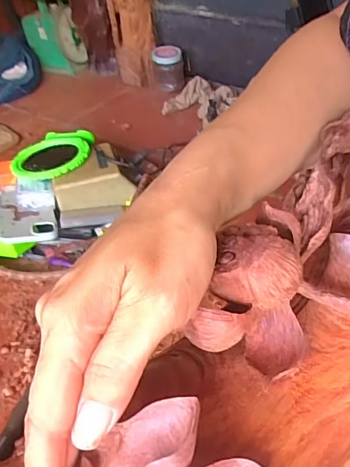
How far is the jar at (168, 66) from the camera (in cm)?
115.9
